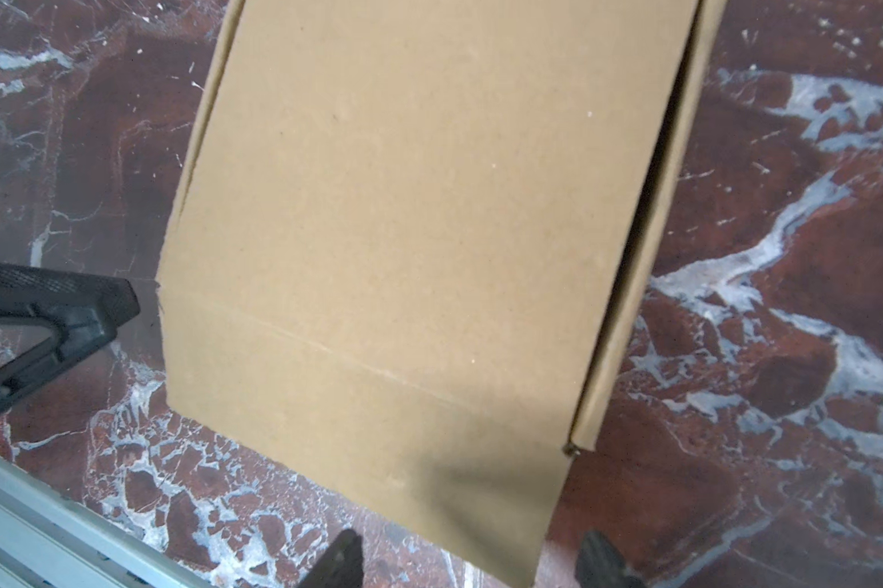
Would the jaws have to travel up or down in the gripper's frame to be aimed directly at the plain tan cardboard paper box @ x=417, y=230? It's up in the gripper's frame.
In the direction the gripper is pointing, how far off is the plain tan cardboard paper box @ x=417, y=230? About 5.1 centimetres along the axis.
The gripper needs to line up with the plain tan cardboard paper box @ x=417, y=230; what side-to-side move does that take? About 1.2 centimetres to the left, I think.
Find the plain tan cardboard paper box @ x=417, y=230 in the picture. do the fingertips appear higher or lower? In the picture, the fingertips appear lower than the plain tan cardboard paper box @ x=417, y=230.
